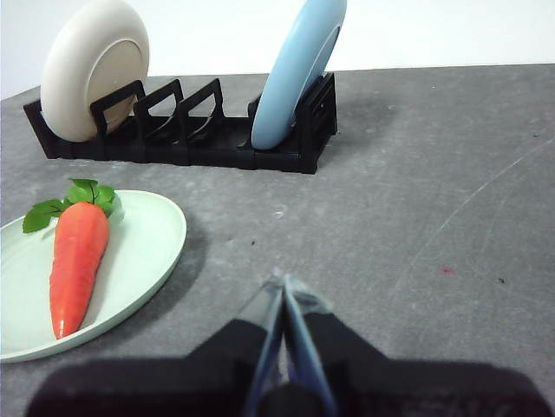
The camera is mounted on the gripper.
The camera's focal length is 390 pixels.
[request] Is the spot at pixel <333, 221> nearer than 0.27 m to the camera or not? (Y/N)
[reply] N
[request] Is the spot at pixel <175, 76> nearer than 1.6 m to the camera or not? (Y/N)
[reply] Y
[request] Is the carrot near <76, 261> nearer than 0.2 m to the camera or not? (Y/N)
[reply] N
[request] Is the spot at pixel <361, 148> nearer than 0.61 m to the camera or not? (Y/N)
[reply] Y
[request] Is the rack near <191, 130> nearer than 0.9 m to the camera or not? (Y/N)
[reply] Y
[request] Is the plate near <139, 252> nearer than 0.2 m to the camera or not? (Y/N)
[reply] N
